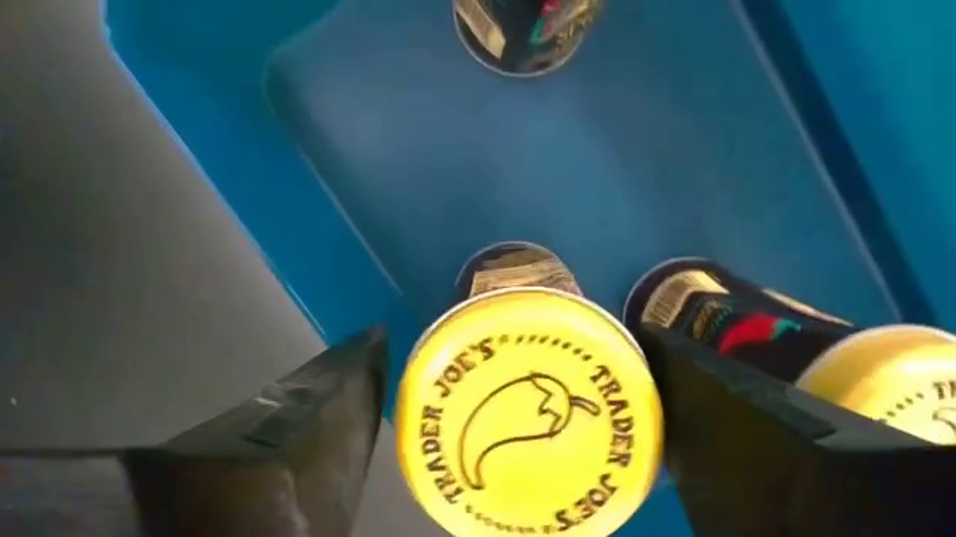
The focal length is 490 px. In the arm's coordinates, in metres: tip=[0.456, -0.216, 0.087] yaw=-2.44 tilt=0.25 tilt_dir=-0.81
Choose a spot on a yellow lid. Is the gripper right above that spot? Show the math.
Yellow lid: pixel (529, 419)
Where the gripper would land: (523, 350)
Gap right in the image ~ -0.001 m
Gap up in the image ~ -0.006 m
Image right, in the arm's axes = (cos(yaw), sin(yaw)) = (cos(-2.44), sin(-2.44)) = (-0.764, -0.645)
Image up, in the arm's axes = (-sin(yaw), cos(yaw)) = (0.645, -0.764)
Move = gap right * image right + gap up * image up = -0.001 * (-0.764, -0.645) + (-0.006) * (0.645, -0.764) = (-0.003, 0.005) m
Goal = tip + move = (0.456, -0.216) + (-0.003, 0.005) = (0.453, -0.211) m
Distance to move = sqrt((-0.003)**2 + 0.005**2) = 0.006 m
Lined up (within 0.02 m)? 0.006 < 0.02, so yes
